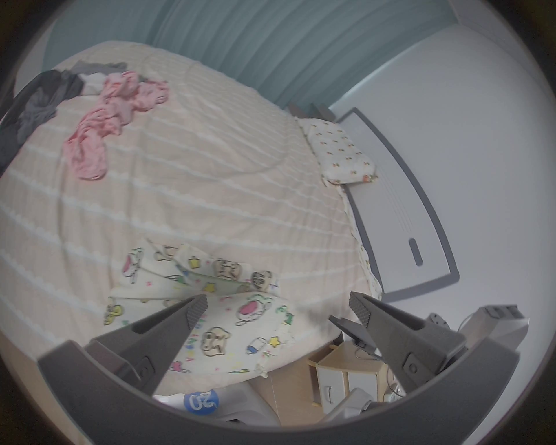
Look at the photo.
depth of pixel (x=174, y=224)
That's 24.6cm.
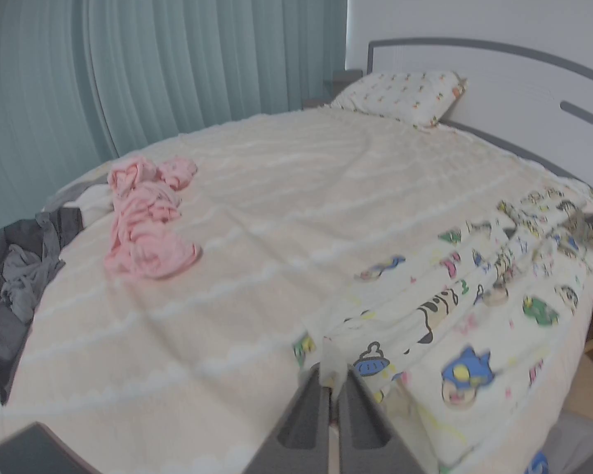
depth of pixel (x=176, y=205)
That's 36.9cm.
